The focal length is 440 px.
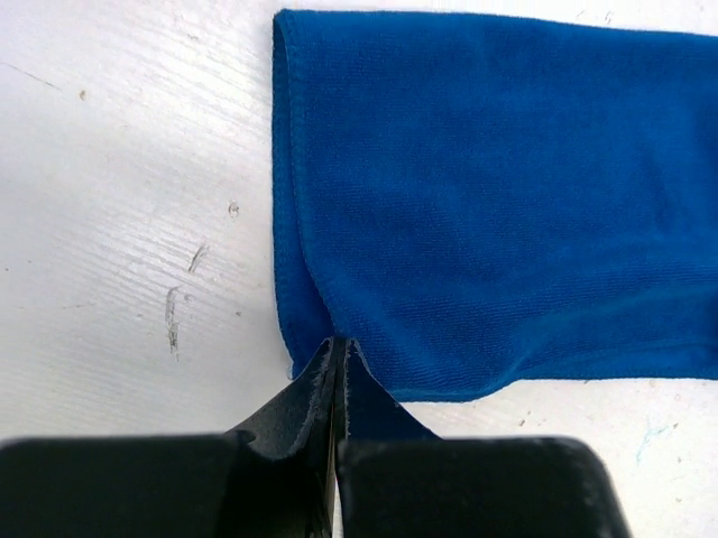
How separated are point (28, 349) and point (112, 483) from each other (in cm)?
16.4

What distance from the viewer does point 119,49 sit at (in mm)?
146

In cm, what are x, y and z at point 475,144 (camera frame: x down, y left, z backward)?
(-5.1, -4.3, -17.1)

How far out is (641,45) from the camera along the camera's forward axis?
17.3cm

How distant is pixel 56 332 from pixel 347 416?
133 millimetres

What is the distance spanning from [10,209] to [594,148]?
0.22 metres

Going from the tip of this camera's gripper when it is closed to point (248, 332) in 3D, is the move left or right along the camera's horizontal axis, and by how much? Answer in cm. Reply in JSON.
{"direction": "left", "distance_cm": 3.8}

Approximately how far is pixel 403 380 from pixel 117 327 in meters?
0.11

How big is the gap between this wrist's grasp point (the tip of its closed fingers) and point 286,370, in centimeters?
3.9

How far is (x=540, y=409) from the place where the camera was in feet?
0.66

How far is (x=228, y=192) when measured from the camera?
0.524 feet

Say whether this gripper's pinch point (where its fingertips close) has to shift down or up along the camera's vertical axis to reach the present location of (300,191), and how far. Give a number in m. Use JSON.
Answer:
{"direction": "up", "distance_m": 0.055}

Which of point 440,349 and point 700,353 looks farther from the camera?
point 700,353

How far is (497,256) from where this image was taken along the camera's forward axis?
0.18 m

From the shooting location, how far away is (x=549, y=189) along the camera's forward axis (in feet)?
0.59

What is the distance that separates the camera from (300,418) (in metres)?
0.08

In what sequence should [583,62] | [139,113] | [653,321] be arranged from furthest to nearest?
[653,321] → [583,62] → [139,113]

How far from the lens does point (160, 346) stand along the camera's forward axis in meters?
0.17

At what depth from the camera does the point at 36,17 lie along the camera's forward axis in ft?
0.46

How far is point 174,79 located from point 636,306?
20.8cm

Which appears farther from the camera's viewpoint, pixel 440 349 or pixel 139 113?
pixel 440 349

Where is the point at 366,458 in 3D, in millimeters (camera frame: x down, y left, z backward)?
(14, 0, -32)

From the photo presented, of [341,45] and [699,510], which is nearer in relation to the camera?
[341,45]

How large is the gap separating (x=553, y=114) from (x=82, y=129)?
17.5 centimetres

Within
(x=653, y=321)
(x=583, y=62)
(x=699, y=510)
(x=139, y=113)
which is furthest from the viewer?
(x=699, y=510)

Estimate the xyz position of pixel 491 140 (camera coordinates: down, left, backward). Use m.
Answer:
(-0.052, -0.050, -0.172)

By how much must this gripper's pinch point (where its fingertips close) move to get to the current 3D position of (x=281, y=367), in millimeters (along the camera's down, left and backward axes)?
(13, 26, -27)
